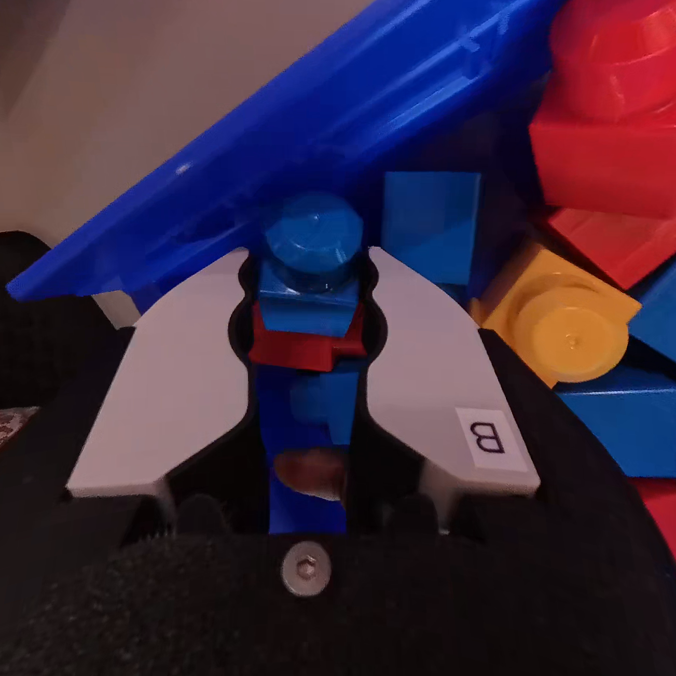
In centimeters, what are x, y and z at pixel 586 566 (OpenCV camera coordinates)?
(3.2, 2.9, 6.1)

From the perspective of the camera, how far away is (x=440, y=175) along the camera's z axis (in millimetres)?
132

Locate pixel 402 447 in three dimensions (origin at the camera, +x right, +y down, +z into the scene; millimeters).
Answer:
(10, 17, 72)

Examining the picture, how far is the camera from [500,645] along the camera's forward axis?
0.05 meters

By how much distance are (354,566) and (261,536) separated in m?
0.01

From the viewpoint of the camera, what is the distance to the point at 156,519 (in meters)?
0.07

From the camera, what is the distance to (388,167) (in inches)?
6.09

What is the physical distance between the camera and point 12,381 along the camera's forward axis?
0.829ft

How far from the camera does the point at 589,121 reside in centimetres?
9.0

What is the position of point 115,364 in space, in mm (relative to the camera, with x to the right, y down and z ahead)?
(-44, 5, 82)

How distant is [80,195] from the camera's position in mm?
214

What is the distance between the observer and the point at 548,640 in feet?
0.17

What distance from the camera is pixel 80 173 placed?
20.9 centimetres

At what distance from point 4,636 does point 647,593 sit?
0.245ft
